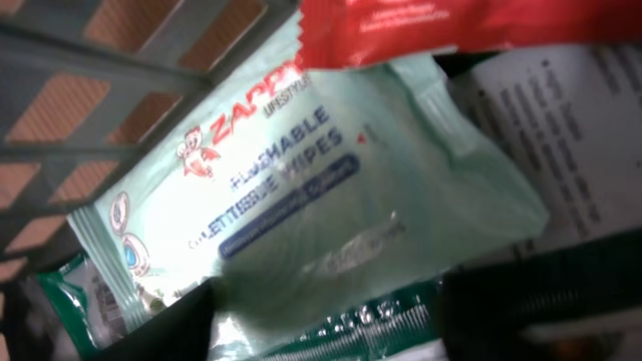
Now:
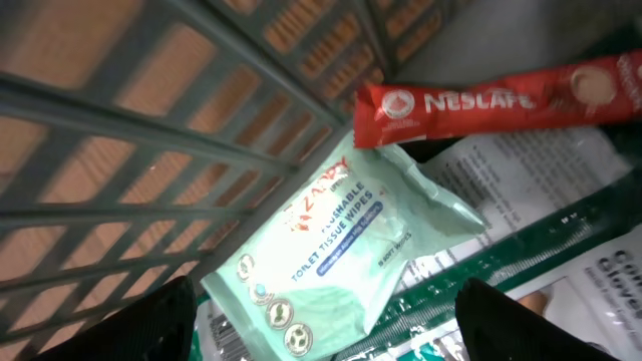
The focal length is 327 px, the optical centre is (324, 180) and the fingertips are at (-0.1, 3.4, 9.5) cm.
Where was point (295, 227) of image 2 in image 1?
[191, 166]
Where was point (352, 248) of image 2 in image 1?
[283, 229]
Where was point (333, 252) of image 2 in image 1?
[249, 226]
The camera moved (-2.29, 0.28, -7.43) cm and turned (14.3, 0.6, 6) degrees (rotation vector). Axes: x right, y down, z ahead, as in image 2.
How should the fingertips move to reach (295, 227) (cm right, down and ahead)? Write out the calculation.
In image 1: (191, 166)
Lens distortion: small
Corrected for the turn = (191, 166) rotated by (-14.3, -0.6, -6) degrees = (187, 263)
Disparity in x = 187 - 295 = -108 px
Pixels from centre = 187 - 324 = -137 px
Depth = (focal length * move right - pixels from centre * move ahead) / disparity = (327 * (-2.29) - (-137) * (-7.43)) / (-108) = (-748.83 - 1017.91) / (-108) = -1766.74 / (-108) = 16.4 cm
Right of the camera = (x - centre x) * depth / focal length = (295 - 324) * 16.4 / 327 = -1.5 cm
Down from the camera = (y - centre y) * depth / focal length = (227 - 180) * 16.4 / 327 = 2.4 cm
From the fingertips = (right, down, depth) - fingertips = (-1.5, 2.4, 16.4) - (-0.1, 3.4, 9.5) = (-1.4, -1.0, 6.9) cm
Between the fingers? no
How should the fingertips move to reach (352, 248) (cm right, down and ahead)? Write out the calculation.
In image 1: (283, 229)
Lens distortion: small
Corrected for the turn = (283, 229) rotated by (-14.3, -0.6, -6) degrees = (287, 322)
Disparity in y = 322 - 248 = 74 px
Pixels from centre = 322 - 180 = 142 px
Depth = (focal length * move down - pixels from centre * move ahead) / disparity = (327 * 0.28 - 142 * (-7.43)) / 74 = (91.56 - (-1055.06)) / 74 = 1146.62 / 74 = 15.5 cm
Right of the camera = (x - centre x) * depth / focal length = (352 - 324) * 15.5 / 327 = 1.3 cm
Down from the camera = (y - centre y) * depth / focal length = (248 - 180) * 15.5 / 327 = 3.2 cm
From the fingertips = (right, down, depth) - fingertips = (1.3, 3.2, 15.5) - (-0.1, 3.4, 9.5) = (1.4, -0.2, 6.0) cm
Between the fingers? no
